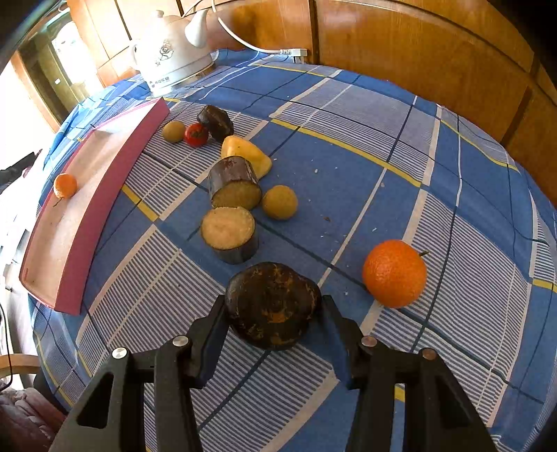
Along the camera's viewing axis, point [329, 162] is 171 millimetres out.
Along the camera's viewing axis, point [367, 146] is 177 millimetres out.
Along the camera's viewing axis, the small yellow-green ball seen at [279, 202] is 138 millimetres out.
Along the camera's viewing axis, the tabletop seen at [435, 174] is 155 millimetres out.
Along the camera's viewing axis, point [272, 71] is 274 millimetres out.
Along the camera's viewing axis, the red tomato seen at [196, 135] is 183 millimetres out.
